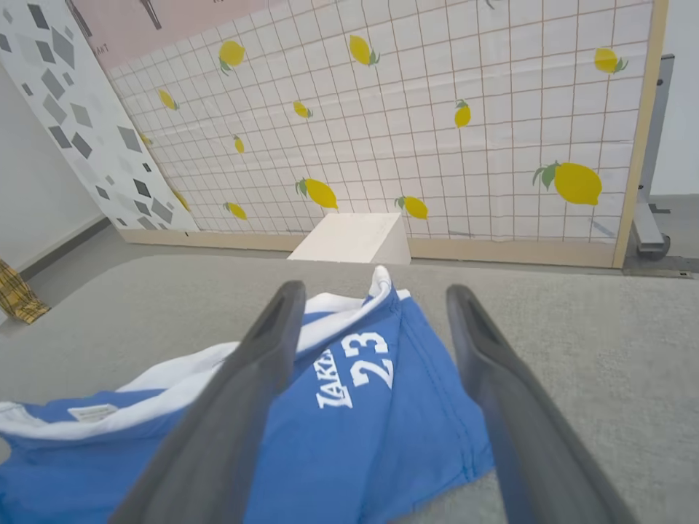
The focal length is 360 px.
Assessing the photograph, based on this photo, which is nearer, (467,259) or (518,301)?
(518,301)

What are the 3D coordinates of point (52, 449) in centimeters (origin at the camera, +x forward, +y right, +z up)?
(22.0, -18.0, -11.4)

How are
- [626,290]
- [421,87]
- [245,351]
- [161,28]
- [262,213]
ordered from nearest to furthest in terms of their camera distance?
[245,351] < [626,290] < [421,87] < [161,28] < [262,213]

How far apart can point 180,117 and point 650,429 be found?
112.3 centimetres

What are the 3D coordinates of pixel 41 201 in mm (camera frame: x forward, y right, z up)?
(1666, -1403, 278)

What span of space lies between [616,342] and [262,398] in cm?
23.5

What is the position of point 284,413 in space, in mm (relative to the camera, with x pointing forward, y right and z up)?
(208, -36, -87)

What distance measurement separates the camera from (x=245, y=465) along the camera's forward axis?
69 mm

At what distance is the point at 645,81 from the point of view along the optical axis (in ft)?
1.706

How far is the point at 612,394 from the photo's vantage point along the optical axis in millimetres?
191

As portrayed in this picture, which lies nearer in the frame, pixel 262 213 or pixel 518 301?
pixel 518 301

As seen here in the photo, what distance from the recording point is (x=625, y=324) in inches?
8.99

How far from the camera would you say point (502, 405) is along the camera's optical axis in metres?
0.070

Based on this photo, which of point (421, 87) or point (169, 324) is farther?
point (421, 87)

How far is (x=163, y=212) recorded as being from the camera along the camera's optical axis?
1.326 meters

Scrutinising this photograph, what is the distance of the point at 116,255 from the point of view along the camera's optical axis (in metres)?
1.557

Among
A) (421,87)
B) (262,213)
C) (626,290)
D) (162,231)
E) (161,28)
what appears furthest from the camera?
(162,231)

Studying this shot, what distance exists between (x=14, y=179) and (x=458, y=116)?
188.6 cm

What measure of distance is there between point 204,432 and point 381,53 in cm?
74.0

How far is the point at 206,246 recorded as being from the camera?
1.342 m

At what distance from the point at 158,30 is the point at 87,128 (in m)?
0.547

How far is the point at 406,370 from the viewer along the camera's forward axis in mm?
238

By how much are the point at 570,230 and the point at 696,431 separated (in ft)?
2.086
